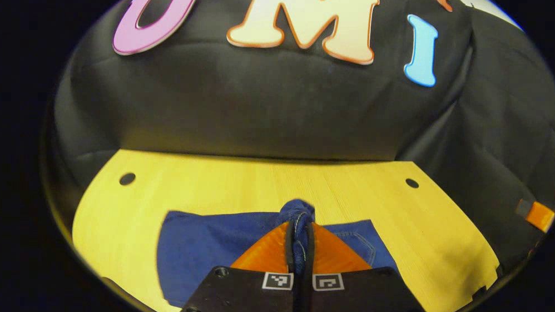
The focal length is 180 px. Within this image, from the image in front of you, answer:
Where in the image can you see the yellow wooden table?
(216,183)

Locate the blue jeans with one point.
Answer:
(204,250)

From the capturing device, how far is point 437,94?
0.356 meters

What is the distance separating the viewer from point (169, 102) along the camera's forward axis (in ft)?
1.011

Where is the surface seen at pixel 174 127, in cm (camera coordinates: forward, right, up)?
(34.8, -23.3, 7.0)

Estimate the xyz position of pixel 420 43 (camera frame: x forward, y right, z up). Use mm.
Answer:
(268, 371, 360)

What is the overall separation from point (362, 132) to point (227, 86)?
331mm

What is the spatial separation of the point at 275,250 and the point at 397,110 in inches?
18.41

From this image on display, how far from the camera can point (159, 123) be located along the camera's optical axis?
0.335m

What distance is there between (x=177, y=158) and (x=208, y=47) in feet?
1.105

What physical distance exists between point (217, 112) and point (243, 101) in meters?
0.059

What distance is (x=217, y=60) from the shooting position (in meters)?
0.276

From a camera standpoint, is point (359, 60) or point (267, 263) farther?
point (359, 60)

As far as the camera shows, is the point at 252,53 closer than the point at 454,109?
Yes

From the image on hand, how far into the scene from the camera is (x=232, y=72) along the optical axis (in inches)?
11.56

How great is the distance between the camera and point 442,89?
0.346 metres

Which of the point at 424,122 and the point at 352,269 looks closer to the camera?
the point at 352,269

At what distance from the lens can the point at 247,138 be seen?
0.386 m

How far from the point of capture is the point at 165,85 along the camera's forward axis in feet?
0.940
